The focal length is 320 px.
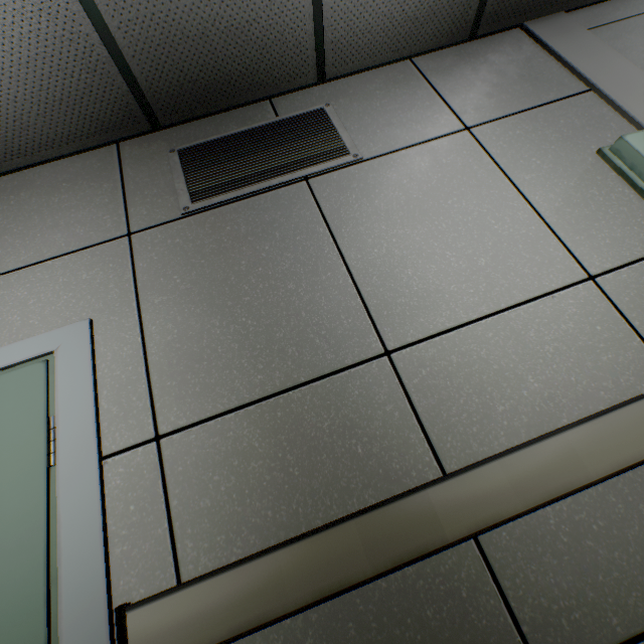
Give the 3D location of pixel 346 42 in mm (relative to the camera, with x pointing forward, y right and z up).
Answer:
(1797, 138, 1558)

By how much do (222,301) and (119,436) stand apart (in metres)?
0.64

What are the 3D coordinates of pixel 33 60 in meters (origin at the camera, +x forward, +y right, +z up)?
(1.43, -1.28, 1.16)

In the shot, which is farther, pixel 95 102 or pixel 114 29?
pixel 95 102

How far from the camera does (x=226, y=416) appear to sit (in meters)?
1.20

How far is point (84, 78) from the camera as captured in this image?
155cm

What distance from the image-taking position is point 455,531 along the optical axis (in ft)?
3.20

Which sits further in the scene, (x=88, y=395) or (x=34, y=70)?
(x=34, y=70)

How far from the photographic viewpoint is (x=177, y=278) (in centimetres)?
146

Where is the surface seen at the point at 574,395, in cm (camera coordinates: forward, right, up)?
(116, 91, -27)

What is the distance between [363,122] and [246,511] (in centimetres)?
196

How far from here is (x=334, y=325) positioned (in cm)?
132

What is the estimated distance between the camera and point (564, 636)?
906mm

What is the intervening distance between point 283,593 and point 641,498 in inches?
45.5

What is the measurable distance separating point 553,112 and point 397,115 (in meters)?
0.83

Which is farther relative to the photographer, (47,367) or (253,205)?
(253,205)

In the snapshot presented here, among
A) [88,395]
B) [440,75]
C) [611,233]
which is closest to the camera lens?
[88,395]

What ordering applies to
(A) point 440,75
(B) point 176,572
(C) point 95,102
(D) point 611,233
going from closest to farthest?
1. (B) point 176,572
2. (D) point 611,233
3. (C) point 95,102
4. (A) point 440,75

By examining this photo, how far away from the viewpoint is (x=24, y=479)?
114 centimetres

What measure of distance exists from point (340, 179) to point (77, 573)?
1854 mm

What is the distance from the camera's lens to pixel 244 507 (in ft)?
3.54

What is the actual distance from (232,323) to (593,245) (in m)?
1.59

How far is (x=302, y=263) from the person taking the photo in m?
1.45
